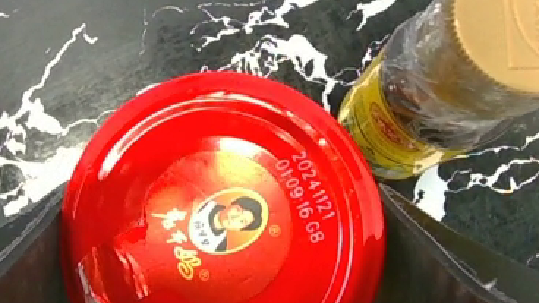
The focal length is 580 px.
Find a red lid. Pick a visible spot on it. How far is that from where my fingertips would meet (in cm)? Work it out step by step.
Where the fingertips would meet: at (230, 198), depth ~ 14.9 cm
Red lid: at (223, 233), depth ~ 11.0 cm
Forward = object depth - fingertip depth = 11.0 - 14.9 = -3.9 cm
Right of the fingertips ~ -0.1 cm
Down from the fingertips ~ 0.2 cm
Total distance = sqrt(forward**2 + right**2 + down**2) = sqrt((-3.9)**2 + (-0.1)**2 + 0.2**2) = 3.9 cm
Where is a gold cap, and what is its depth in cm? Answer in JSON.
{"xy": [535, 15], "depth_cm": 9.6}
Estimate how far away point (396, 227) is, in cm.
11.6
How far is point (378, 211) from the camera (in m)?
0.111
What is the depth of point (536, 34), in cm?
9.5
